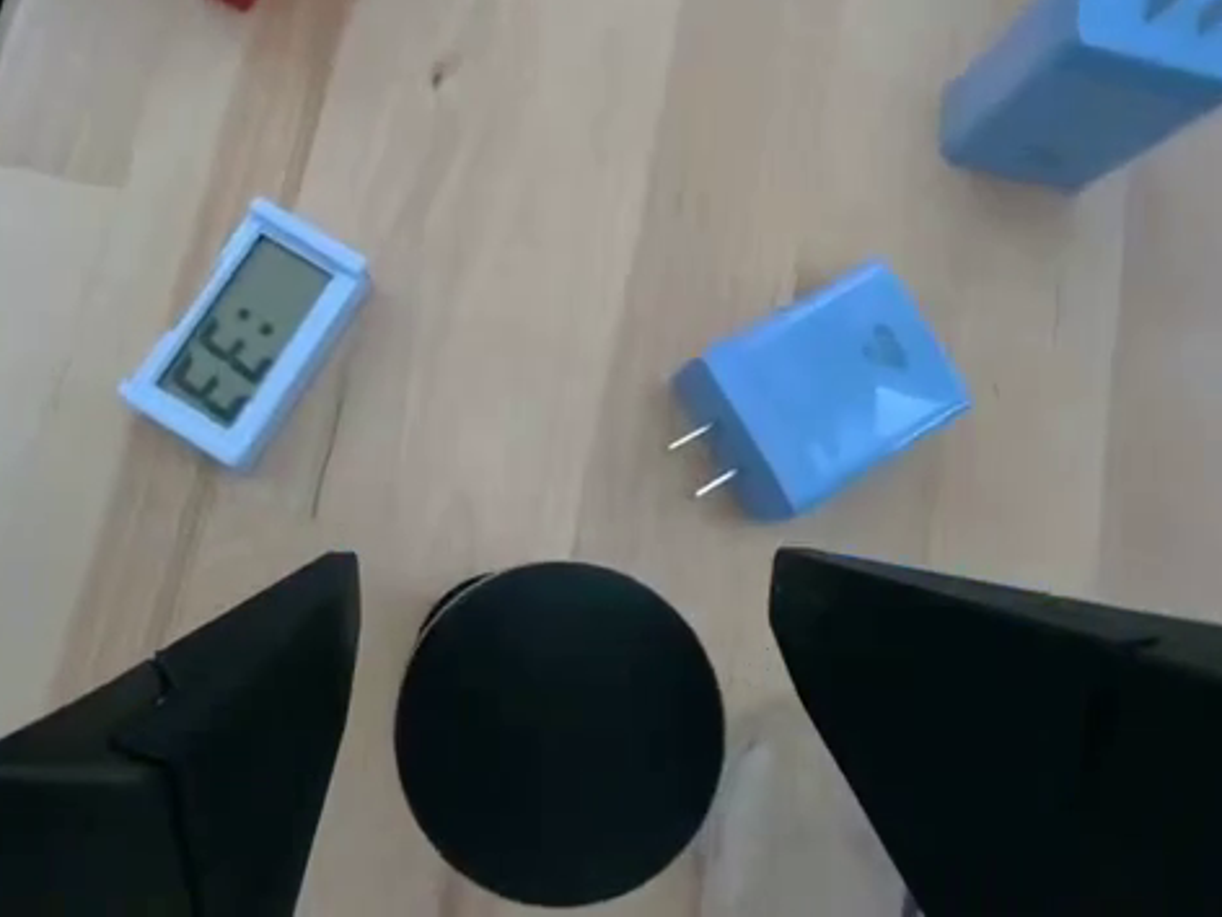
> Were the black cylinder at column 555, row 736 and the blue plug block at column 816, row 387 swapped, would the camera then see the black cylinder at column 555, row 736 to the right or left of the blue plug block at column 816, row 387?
Right.
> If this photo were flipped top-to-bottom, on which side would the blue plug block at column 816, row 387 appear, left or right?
Right.
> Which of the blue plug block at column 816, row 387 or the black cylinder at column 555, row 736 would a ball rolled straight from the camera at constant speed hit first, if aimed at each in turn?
The black cylinder.
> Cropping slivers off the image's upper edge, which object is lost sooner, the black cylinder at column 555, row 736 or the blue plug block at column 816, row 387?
The blue plug block.
